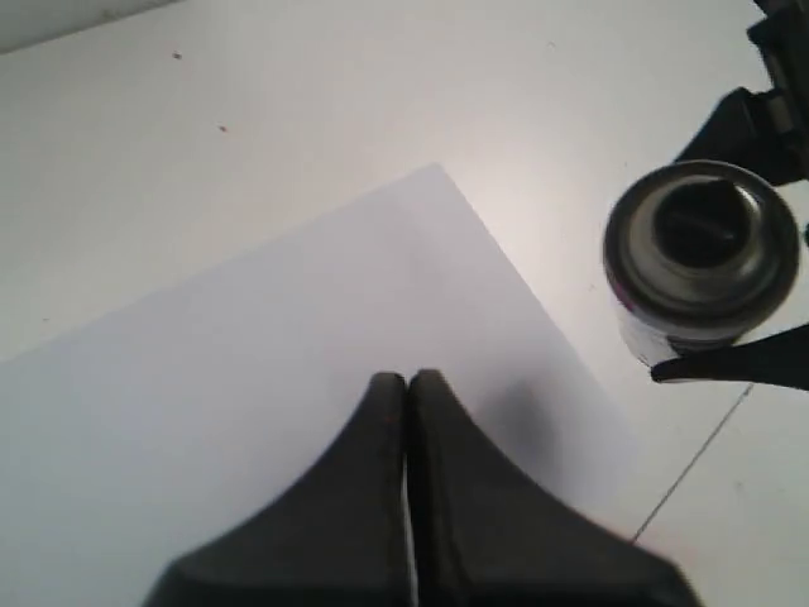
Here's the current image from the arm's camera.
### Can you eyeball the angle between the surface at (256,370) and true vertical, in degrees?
90

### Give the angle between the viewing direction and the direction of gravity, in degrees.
28

